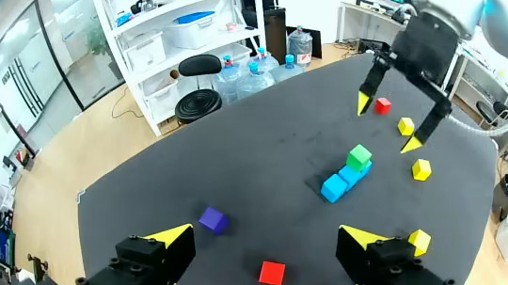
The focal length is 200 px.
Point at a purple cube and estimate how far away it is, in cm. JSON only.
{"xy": [214, 220], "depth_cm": 27.8}
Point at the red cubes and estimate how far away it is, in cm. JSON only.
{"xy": [273, 274], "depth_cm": 22.4}
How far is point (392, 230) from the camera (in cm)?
26.4
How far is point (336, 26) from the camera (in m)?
2.28
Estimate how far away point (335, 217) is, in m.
0.29
